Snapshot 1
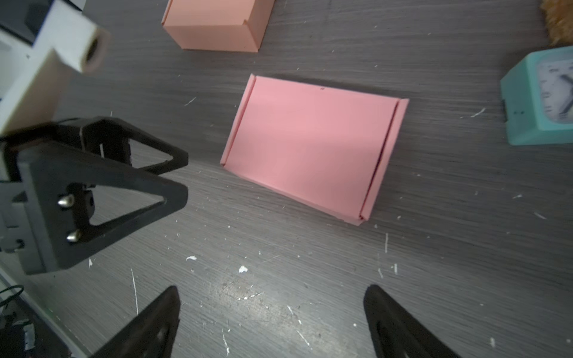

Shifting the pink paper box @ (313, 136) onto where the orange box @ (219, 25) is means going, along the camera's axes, 11 cm to the left, 15 cm up and 7 cm forward.
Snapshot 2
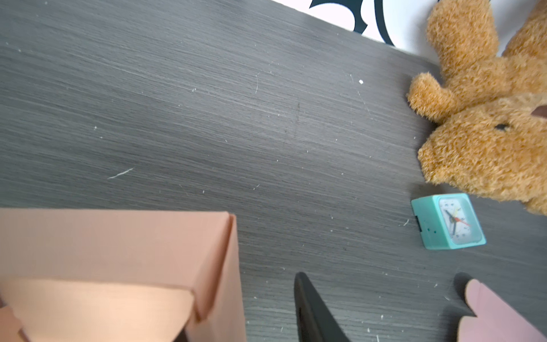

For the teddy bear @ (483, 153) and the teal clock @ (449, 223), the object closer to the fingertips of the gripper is the teal clock.
